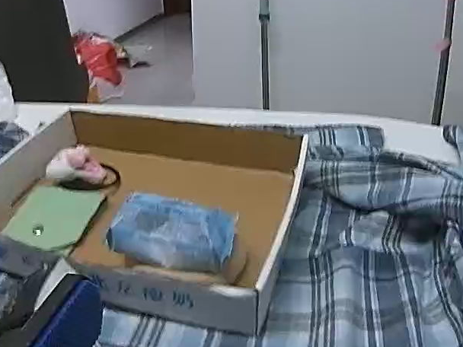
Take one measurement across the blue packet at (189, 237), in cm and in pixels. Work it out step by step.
True size ≈ 7.8 cm
Endpoints: (111, 221), (235, 247)
Apparent size = √((235 − 111)² + (247 − 221)²) = 127 px
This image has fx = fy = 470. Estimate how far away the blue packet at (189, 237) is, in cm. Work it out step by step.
Distance from the camera = focal length × true size ÷ apparent size = 470 × 7.8 ÷ 127 = 28.9 cm
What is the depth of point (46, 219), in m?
0.324
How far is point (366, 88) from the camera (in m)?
1.491
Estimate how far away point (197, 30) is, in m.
1.483
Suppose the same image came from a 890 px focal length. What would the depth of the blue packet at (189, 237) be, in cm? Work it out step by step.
Distance from the camera = focal length × true size ÷ apparent size = 890 × 7.8 ÷ 127 = 54.7 cm
